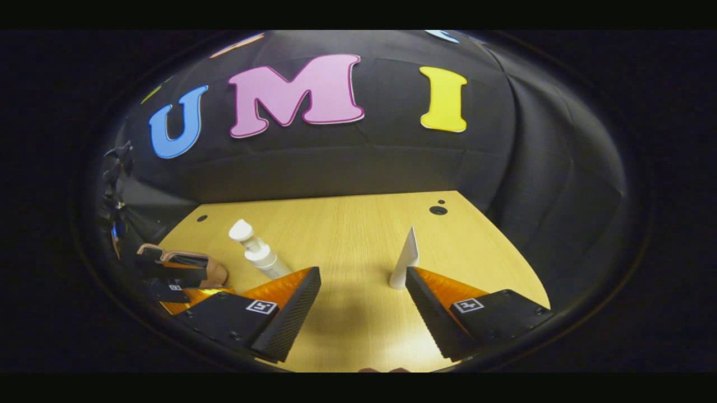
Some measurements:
The pump bottle at (x=257, y=254) has a depth from the camera of 20 cm.
The wooden table at (x=347, y=224) has a depth from the camera of 44 cm.
The point at (x=359, y=291) has a depth from the camera of 27 cm.
The point at (x=333, y=137) has a depth from the camera of 42 cm.
The point at (x=282, y=158) has a depth from the camera of 44 cm.
The point at (x=267, y=217) has a depth from the camera of 48 cm.
As the crow flies, the pump bottle at (x=257, y=254) to the wooden table at (x=347, y=224) is 27 cm.
The camera depth at the point at (x=475, y=225) is 41 cm.
